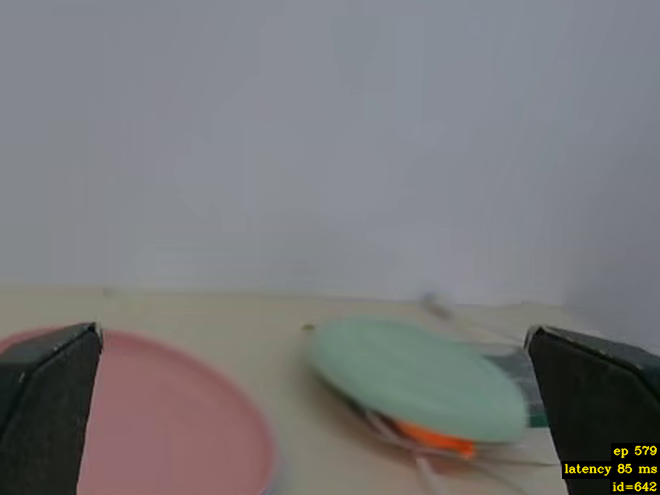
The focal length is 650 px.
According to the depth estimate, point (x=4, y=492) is 0.061 meters from the camera.
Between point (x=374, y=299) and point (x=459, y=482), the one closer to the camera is point (x=459, y=482).
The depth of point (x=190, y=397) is 0.436 meters.
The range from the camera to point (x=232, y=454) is 0.395 meters.
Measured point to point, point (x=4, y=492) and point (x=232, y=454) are 0.352 meters apart.
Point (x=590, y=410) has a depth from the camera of 0.087 meters.
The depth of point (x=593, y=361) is 0.088 meters.
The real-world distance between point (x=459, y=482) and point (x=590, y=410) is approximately 0.426 meters.
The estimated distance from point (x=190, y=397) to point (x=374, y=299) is 0.407 meters.
